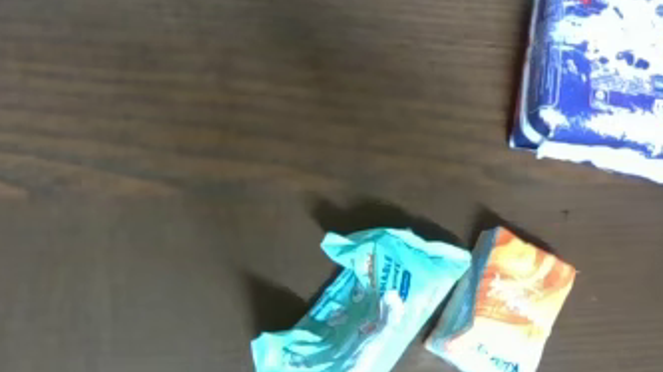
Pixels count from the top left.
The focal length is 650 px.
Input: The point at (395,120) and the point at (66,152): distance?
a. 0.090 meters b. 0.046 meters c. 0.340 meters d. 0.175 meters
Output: d
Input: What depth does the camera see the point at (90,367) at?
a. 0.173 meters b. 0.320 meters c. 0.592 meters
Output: b
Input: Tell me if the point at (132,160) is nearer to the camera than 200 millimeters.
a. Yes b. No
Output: b
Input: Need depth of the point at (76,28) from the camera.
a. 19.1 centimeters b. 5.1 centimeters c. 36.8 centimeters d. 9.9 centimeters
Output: c
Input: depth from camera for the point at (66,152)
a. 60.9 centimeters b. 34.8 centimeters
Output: b
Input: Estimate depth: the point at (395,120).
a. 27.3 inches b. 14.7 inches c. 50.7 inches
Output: b
